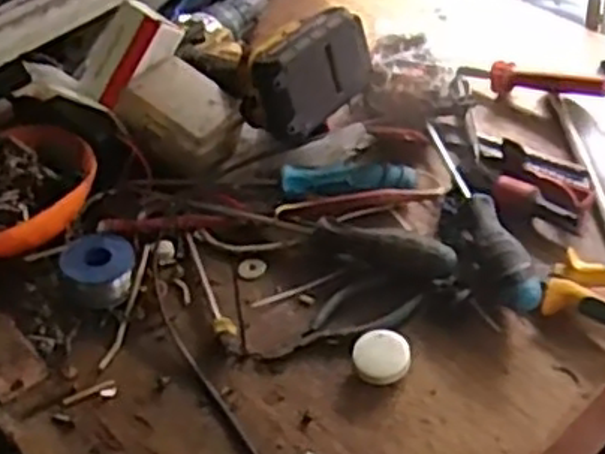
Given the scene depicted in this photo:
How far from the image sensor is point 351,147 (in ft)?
2.46

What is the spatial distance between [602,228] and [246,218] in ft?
0.93

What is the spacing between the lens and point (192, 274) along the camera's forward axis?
0.71 meters

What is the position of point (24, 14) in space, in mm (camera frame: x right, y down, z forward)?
(-270, -207, 889)

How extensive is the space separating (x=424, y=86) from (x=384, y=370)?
0.30 meters

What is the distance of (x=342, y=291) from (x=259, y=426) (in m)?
0.13

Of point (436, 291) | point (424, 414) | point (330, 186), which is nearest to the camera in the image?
point (424, 414)

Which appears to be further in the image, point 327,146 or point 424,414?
point 327,146

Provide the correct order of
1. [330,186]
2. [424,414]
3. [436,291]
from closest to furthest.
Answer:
[424,414], [436,291], [330,186]

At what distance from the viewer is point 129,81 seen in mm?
763

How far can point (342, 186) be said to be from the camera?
2.382 ft

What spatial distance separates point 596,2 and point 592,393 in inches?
18.02

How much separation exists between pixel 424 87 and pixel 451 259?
21.1cm

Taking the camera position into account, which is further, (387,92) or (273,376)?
(387,92)

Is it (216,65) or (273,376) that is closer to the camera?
(273,376)

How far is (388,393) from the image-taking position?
0.60 m

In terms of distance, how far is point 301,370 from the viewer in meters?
0.63

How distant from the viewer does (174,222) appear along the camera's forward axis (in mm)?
733

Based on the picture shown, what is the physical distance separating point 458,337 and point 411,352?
0.04 meters

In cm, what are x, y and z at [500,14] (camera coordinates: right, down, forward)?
(21.4, -22.9, 94.7)

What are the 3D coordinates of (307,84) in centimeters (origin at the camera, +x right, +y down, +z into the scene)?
(0.5, -11.8, 73.9)

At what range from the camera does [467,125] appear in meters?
0.78

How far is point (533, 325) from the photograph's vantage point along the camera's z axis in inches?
24.75
